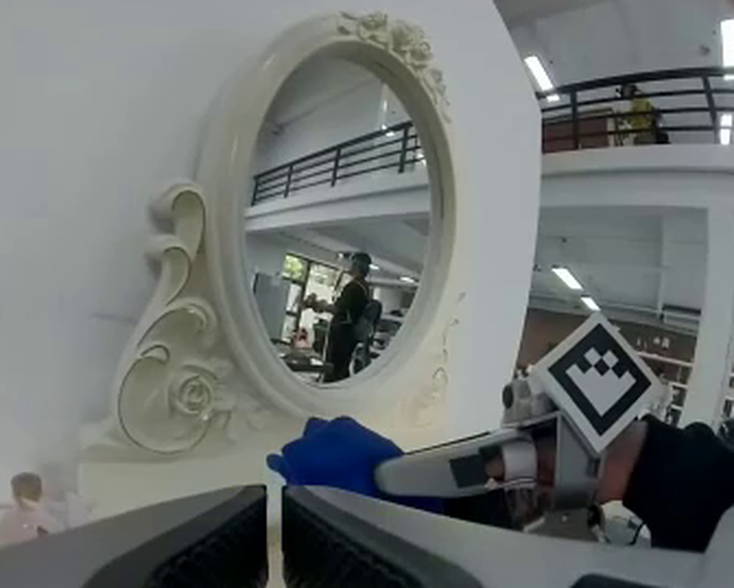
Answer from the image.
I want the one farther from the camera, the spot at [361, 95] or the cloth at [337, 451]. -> The spot at [361, 95] sits farther back.
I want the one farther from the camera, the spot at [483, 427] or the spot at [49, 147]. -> The spot at [483, 427] sits farther back.
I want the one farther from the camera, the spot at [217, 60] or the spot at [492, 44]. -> The spot at [492, 44] sits farther back.
